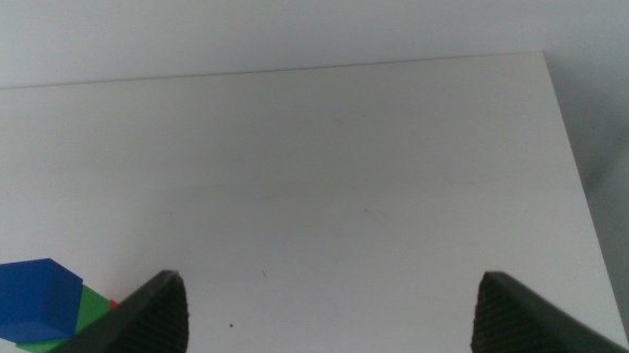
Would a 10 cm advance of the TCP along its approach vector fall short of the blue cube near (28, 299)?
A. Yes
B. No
A
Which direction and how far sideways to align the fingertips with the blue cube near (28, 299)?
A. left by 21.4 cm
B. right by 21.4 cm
A
